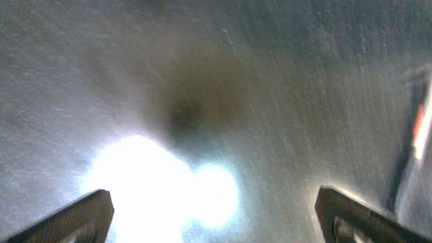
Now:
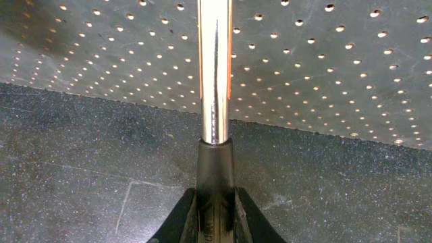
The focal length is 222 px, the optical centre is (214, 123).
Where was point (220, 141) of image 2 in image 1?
moved
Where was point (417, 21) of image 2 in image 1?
out of view
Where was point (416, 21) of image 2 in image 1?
out of view
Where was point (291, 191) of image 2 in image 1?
[342, 61]
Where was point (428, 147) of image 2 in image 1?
out of view
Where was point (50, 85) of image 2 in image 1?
out of view
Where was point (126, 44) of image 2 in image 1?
out of view
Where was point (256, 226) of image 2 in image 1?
on the gripper
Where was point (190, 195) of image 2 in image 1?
on the gripper
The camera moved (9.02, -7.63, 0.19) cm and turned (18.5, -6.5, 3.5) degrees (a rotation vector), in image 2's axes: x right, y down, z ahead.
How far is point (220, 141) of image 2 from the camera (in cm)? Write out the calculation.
In image 1: it moved, so can't triangulate
Depth: about 8.1 cm
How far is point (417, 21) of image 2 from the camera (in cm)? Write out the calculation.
In image 1: out of view, so can't triangulate
Depth: about 12.3 cm
